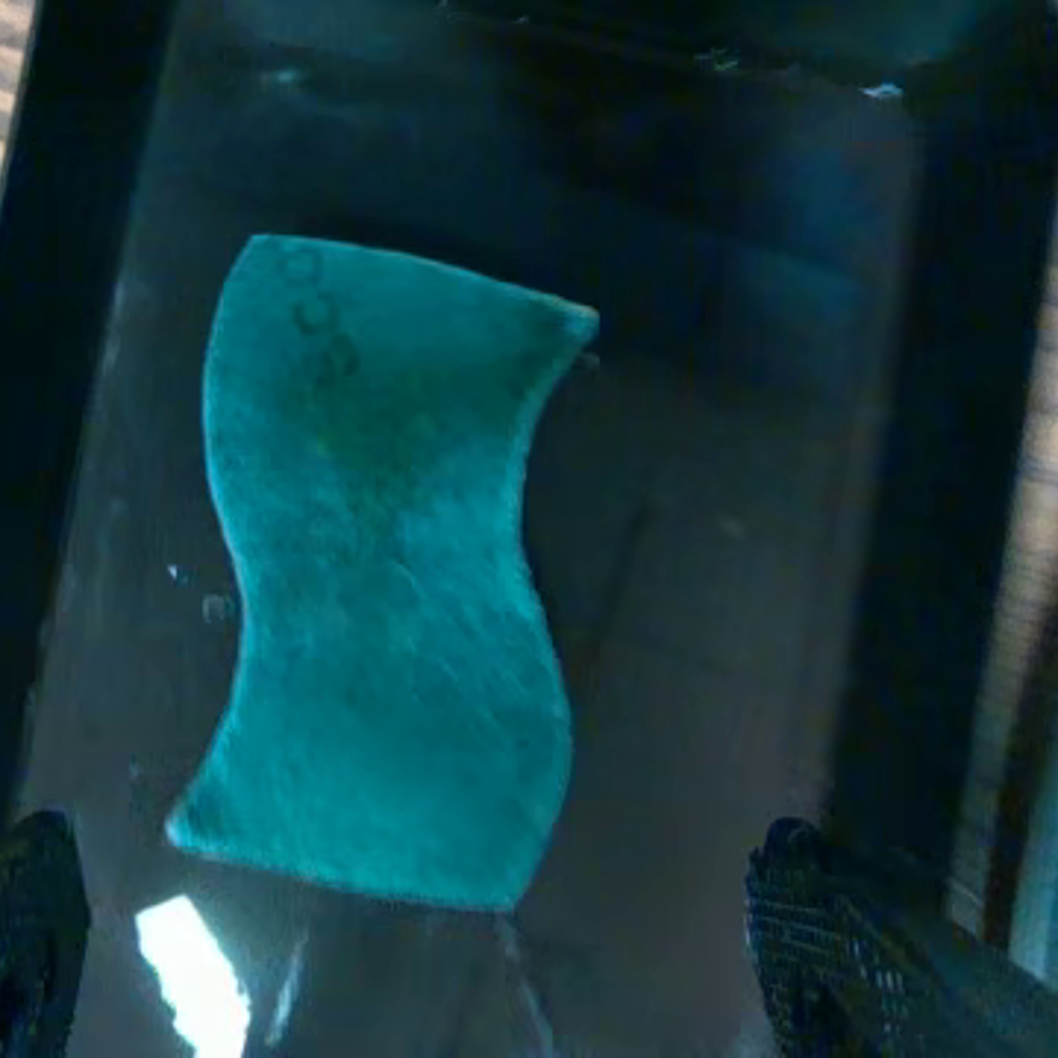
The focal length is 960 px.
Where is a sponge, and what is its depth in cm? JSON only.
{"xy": [383, 780], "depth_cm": 17.3}
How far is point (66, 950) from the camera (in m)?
0.097
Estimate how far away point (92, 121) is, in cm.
19.6
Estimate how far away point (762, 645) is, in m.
0.204
